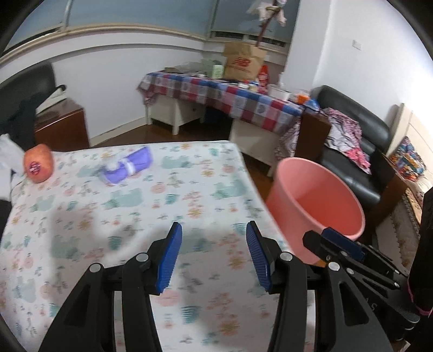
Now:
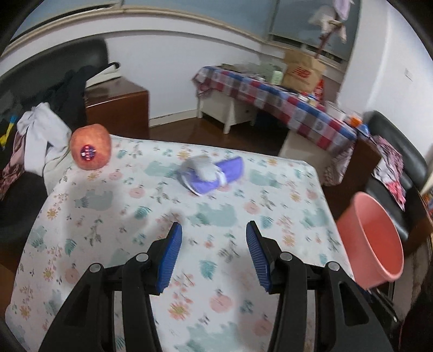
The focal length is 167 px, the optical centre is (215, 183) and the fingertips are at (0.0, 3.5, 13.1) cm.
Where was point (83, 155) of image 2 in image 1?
[31, 170]
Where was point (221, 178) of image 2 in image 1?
[129, 168]
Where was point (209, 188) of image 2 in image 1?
[120, 177]
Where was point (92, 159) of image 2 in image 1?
[39, 172]
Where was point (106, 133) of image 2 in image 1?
[48, 150]
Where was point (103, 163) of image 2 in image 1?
[47, 175]
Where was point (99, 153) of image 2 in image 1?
[43, 167]
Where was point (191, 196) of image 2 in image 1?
[107, 187]
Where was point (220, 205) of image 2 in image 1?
[129, 190]
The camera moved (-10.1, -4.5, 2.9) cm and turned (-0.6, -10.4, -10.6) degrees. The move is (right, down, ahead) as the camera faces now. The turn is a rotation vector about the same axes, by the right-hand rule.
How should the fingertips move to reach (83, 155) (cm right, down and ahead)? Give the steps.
Match in image 1: (31, 170)
Lens distortion: too large to triangulate
Depth by eye ≈ 19.7 cm
Right of the camera ≈ -20.6 cm
Down from the camera ≈ -4.4 cm
Offset = (right, down, depth) - fingertips = (-20.6, -4.4, 19.7) - (0.0, 3.5, 13.1) = (-20.6, -7.9, 6.6) cm
Between the fingers? no
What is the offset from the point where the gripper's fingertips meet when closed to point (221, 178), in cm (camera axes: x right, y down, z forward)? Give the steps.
Match in image 1: (129, 168)
Lens distortion: too large to triangulate
Depth by eye ≈ 25.0 cm
Right of the camera = (x - centre x) · depth / focal length = (221 - 215) · 25.0 / 167 = 0.9 cm
Down from the camera = (y - centre y) · depth / focal length = (178 - 183) · 25.0 / 167 = -0.7 cm
Offset = (right, down, depth) - fingertips = (0.9, -0.7, 25.0) - (0.0, 3.5, 13.1) = (0.9, -4.2, 11.9) cm
Between the fingers? no
